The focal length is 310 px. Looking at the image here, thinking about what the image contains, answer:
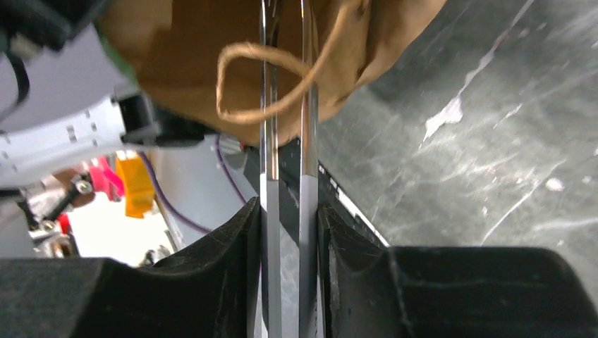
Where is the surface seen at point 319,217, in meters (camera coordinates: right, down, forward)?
(0.006, 0.019, 0.120)

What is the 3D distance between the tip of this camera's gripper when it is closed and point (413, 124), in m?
0.15

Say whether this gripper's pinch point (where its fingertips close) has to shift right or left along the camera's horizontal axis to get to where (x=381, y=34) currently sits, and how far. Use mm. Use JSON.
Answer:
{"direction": "right", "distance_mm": 52}

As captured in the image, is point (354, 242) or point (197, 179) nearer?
point (354, 242)

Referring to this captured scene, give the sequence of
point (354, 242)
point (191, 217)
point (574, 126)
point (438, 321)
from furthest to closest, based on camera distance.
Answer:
1. point (191, 217)
2. point (574, 126)
3. point (354, 242)
4. point (438, 321)

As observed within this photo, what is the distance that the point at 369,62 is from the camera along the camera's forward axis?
0.19 m

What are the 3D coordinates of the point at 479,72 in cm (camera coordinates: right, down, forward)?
(12.1, -6.6, 21.0)

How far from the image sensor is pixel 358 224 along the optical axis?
0.32m

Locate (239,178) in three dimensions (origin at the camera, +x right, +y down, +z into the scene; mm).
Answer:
(-103, 17, 484)

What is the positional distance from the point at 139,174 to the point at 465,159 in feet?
2.76

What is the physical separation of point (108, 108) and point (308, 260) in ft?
1.07

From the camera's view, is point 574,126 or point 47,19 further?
point 574,126

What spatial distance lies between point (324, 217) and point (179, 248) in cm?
79.9

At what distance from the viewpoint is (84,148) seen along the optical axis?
13.67 inches

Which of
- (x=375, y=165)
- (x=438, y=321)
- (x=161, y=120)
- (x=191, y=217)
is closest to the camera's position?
(x=438, y=321)

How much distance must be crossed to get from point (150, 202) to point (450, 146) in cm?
86.5

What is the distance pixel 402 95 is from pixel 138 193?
799 millimetres

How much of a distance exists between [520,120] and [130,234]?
297.5cm

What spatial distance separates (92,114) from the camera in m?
0.34

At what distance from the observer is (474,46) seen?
20.9 cm

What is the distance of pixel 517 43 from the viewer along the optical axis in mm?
191

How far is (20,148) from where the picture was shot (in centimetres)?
35.1

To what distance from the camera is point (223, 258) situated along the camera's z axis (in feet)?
0.26

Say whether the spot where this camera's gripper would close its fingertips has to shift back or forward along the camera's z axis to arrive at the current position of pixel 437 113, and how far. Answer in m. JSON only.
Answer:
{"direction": "forward", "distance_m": 0.088}

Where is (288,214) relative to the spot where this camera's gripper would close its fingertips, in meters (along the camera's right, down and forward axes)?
(-0.016, 0.042, 0.250)

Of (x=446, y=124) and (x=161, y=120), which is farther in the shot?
(x=161, y=120)

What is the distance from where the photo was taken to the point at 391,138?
0.27 meters
